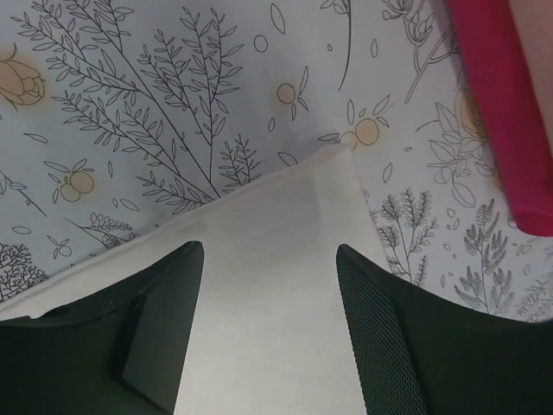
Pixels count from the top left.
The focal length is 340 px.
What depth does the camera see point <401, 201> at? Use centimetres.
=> approximately 17.5 cm
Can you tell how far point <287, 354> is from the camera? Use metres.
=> approximately 0.207 m
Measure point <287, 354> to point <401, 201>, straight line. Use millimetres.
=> approximately 114 mm
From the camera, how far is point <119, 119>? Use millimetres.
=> approximately 140 mm
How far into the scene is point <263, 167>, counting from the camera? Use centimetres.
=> approximately 15.7 cm
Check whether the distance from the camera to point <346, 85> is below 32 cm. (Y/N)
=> Y
